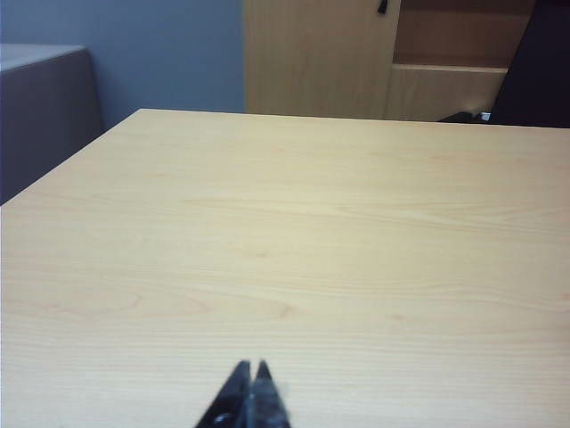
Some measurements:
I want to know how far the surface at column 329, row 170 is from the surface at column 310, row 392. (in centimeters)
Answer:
approx. 40.0 cm
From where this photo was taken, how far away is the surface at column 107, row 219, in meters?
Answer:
approx. 0.471 m
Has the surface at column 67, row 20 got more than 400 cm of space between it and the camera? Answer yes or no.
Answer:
no
